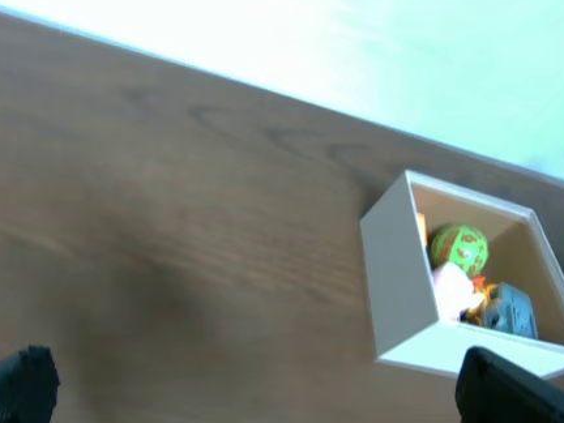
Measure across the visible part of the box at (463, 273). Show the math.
Physical size ≈ 20.7 cm
Edge pixels: (368, 272), (562, 275)
Size in pixels = √((562 − 368)² + (275 − 272)²) = 194 px
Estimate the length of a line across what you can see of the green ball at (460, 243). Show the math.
Physical size ≈ 4.9 cm
Edge pixels: (455, 263), (466, 226)
Size in pixels = √((466 − 455)² + (263 − 226)²) = 39 px
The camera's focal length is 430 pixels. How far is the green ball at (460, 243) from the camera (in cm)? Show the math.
Depth = focal length × physical size ÷ size in pixels = 430 × 4.9 ÷ 39 = 54.0 cm
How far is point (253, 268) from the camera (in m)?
0.460
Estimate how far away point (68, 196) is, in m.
0.437
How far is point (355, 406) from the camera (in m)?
0.405
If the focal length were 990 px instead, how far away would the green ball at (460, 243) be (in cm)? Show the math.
Depth = focal length × physical size ÷ size in pixels = 990 × 4.9 ÷ 39 = 124.4 cm
